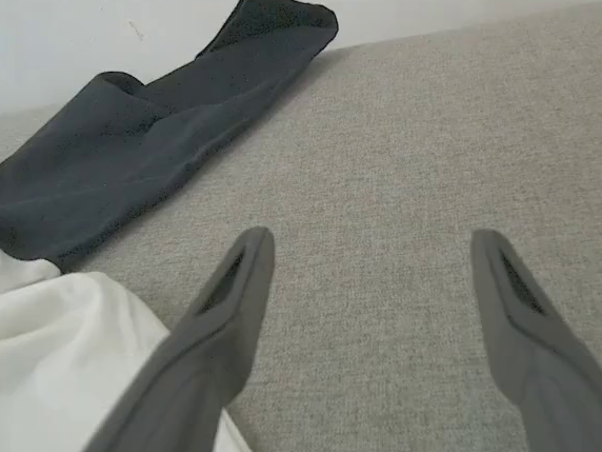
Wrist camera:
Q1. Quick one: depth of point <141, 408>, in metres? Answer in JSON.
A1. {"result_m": 0.072}

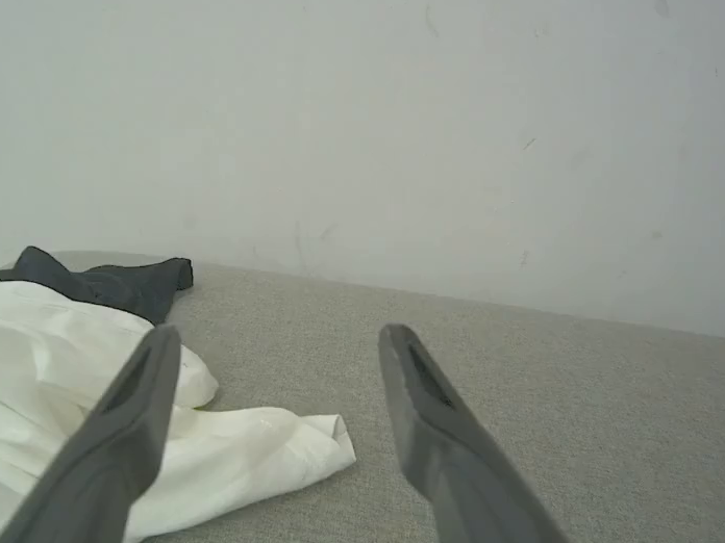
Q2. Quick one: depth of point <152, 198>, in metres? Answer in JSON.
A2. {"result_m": 0.619}

